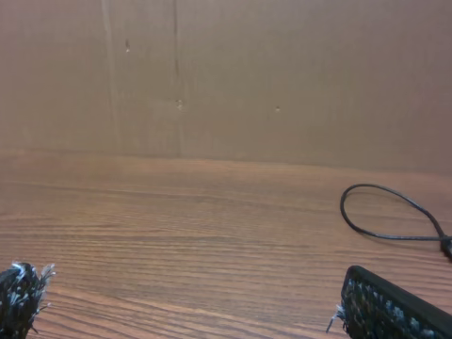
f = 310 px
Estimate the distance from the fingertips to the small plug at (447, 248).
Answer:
40.8 centimetres
